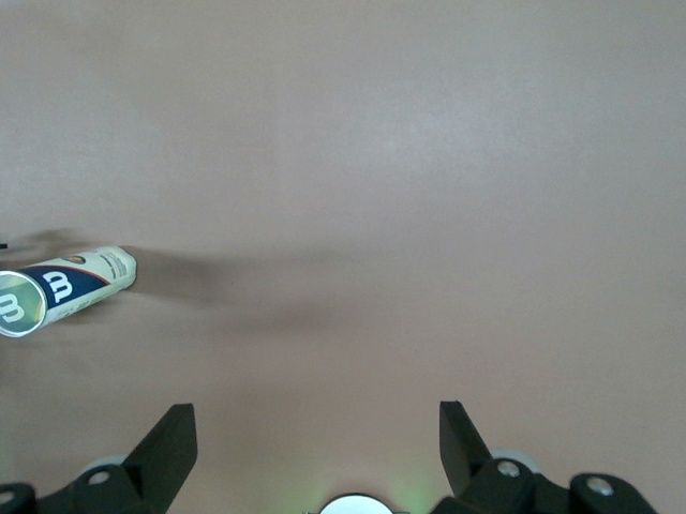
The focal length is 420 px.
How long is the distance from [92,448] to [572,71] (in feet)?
3.24

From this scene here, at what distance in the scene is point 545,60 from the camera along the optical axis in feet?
1.92

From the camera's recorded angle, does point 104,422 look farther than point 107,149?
Yes

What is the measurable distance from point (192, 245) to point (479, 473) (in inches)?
24.31

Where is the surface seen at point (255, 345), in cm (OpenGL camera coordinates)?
(-14.7, -14.2, -67.8)

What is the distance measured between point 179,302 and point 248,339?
12.7 cm

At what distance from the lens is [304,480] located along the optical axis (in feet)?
2.36

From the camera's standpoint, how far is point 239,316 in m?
0.67

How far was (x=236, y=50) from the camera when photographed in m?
0.60

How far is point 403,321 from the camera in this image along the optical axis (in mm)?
660

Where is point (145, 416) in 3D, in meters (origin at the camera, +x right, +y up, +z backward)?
(-0.346, -0.272, -0.711)

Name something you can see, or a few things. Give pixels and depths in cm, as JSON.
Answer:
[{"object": "can", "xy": [65, 289], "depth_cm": 49.2}]

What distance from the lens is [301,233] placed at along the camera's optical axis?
64.3 centimetres

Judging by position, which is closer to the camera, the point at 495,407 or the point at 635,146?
the point at 635,146

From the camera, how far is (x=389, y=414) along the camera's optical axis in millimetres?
690

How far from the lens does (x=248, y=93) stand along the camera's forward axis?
2.000ft

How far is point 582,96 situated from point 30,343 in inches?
37.66

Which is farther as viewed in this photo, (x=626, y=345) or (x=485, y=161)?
(x=626, y=345)
